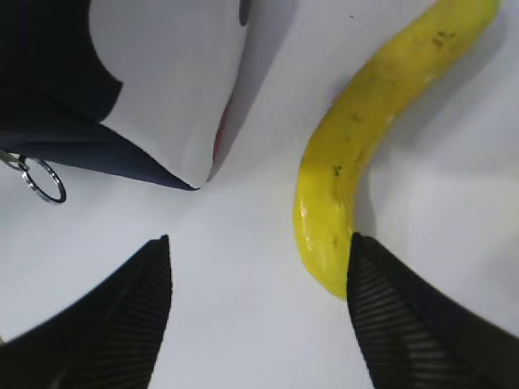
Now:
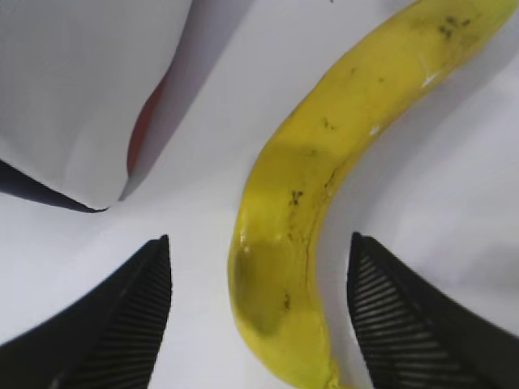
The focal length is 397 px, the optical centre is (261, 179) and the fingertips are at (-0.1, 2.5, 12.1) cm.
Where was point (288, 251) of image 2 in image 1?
[334, 207]
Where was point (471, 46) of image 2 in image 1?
[458, 50]
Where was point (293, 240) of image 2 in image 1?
[337, 199]
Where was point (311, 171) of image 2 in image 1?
[347, 151]
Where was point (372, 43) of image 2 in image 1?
[385, 56]
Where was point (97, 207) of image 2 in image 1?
[195, 186]
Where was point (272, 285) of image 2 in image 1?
[324, 231]
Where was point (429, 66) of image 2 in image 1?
[427, 70]
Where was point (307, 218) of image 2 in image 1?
[346, 184]
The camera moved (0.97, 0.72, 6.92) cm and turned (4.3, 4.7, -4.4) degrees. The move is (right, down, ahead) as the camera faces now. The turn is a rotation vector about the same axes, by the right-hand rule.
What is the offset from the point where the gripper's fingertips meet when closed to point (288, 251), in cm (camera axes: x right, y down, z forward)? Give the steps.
Same point in image 1: (334, 207)
Lens distortion: small
Without the rotation = (334, 207) rotated by (-4.3, -4.7, 4.4) degrees = (298, 241)
Parallax in x = 298 - 288 = 10 px
Pixels from centre = 298 - 261 = 37 px
Depth = (focal length · move right - pixels from centre · move ahead) / parallax = (397 · 0.97 - 37 · 6.92) / 10 = (385.09 - 256.04) / 10 = 129.05 / 10 = 12.9 cm
Right of the camera = (x - centre x) · depth / focal length = (288 - 261) · 12.9 / 397 = 0.9 cm
Down from the camera = (y - centre y) · depth / focal length = (251 - 179) · 12.9 / 397 = 2.3 cm
Offset = (right, down, depth) - fingertips = (0.9, 2.3, 12.9) - (-0.1, 2.5, 12.1) = (1.0, -0.2, 0.8) cm
Would the fingertips close on that exact spot? maybe
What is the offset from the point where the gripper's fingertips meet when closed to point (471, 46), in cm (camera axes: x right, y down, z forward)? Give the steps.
Same point in image 1: (458, 50)
Lens distortion: small
Without the rotation = (458, 50) rotated by (-4.3, -4.7, 4.4) degrees = (423, 100)
Parallax in y = 100 - 46 = 54 px
Pixels from centre = 100 - 179 = -79 px
Depth = (focal length · move down - pixels from centre · move ahead) / parallax = (397 · 0.72 - (-79) · 6.92) / 54 = (285.84 - (-546.68)) / 54 = 832.52 / 54 = 15.4 cm
Right of the camera = (x - centre x) · depth / focal length = (471 - 261) · 15.4 / 397 = 8.1 cm
Down from the camera = (y - centre y) · depth / focal length = (46 - 179) · 15.4 / 397 = -5.2 cm
Offset = (right, down, depth) - fingertips = (8.1, -5.2, 15.4) - (-0.1, 2.5, 12.1) = (8.2, -7.7, 3.3) cm
Would the fingertips close on that exact spot? no
